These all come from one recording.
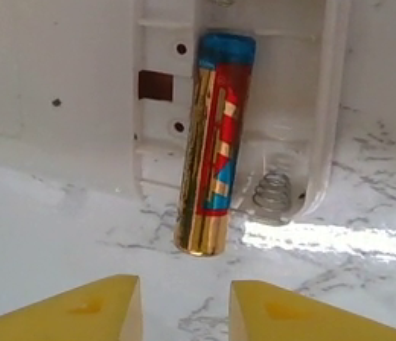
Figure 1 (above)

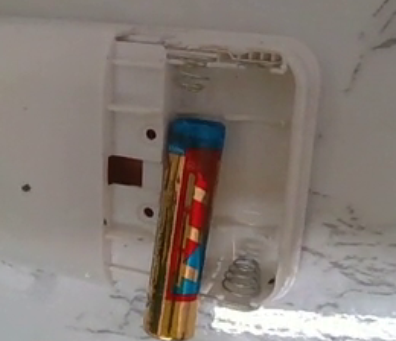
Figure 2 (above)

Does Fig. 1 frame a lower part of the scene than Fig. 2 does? yes
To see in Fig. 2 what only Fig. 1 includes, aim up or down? down
